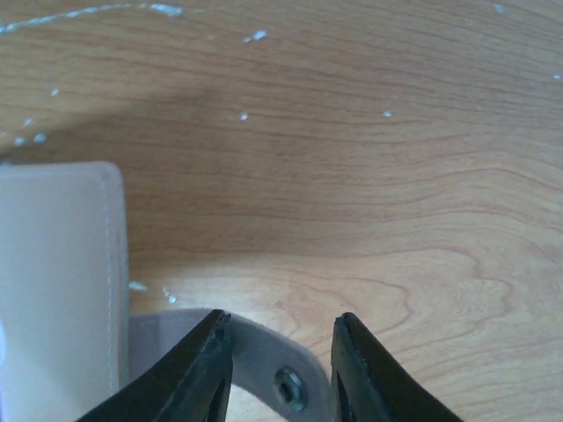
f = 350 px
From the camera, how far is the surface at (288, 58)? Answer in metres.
Around 0.140 metres.
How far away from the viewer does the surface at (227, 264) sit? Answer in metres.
Roughly 0.143 metres from the viewpoint.
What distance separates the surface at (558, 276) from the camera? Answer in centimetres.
I'd say 18.8 centimetres.
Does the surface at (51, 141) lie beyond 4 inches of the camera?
Yes.
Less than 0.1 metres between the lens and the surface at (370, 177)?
No.
